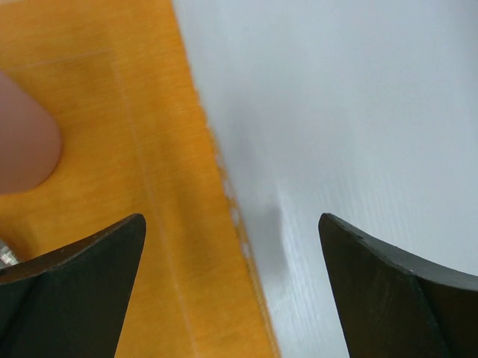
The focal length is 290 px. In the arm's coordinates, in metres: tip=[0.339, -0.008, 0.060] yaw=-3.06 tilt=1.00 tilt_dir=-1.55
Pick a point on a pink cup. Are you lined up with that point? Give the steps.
Pink cup: pixel (30, 138)
Where the gripper would land if it went straight down: (226, 220)
Gap right in the picture ≈ -0.101 m
Gap up in the picture ≈ 0.041 m
Picture right, in the arm's axes = (cos(yaw), sin(yaw)) = (cos(-3.06), sin(-3.06)) = (-0.997, -0.082)
Picture up, in the arm's axes = (-sin(yaw), cos(yaw)) = (0.082, -0.997)
Move = gap right * picture right + gap up * picture up = -0.101 * (-0.997, -0.082) + 0.041 * (0.082, -0.997) = (0.104, -0.033) m
Target = tip + move = (0.339, -0.008) + (0.104, -0.033) = (0.443, -0.041) m
Length of the move = sqrt(0.104^2 + (-0.033)^2) = 0.109 m
Lined up (within 0.02 m)? 0.109 >= 0.02, so no
